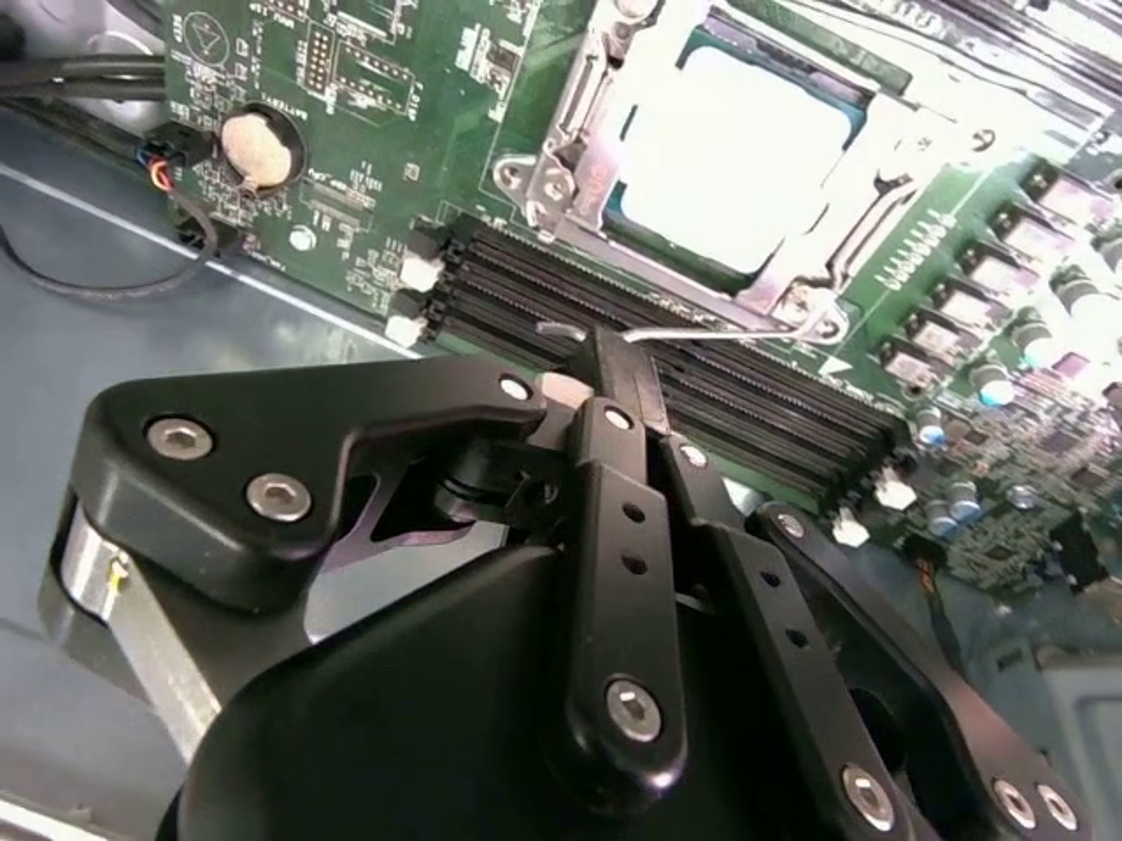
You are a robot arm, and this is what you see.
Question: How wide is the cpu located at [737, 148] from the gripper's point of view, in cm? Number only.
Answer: 4.5

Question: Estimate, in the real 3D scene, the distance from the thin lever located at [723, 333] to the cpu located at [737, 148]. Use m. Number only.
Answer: 0.053

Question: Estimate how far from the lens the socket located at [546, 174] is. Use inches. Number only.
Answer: 6.9

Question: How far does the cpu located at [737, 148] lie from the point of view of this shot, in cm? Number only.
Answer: 15.7

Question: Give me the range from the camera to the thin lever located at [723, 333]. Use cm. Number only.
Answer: 19.4

